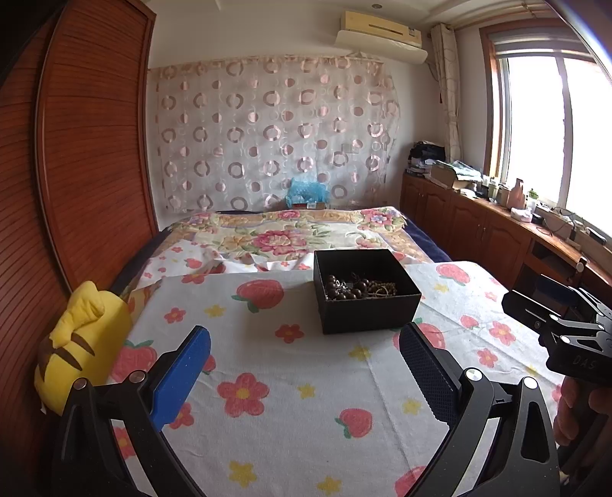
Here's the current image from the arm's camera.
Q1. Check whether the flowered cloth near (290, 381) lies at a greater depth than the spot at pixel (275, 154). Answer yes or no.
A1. no

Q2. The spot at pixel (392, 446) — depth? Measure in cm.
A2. 15.8 centimetres

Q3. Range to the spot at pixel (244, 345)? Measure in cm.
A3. 27.3 centimetres

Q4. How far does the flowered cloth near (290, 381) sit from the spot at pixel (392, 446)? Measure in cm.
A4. 12.9 centimetres

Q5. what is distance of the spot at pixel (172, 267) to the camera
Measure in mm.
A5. 816 millimetres

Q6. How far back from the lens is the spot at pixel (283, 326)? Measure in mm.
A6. 305 millimetres

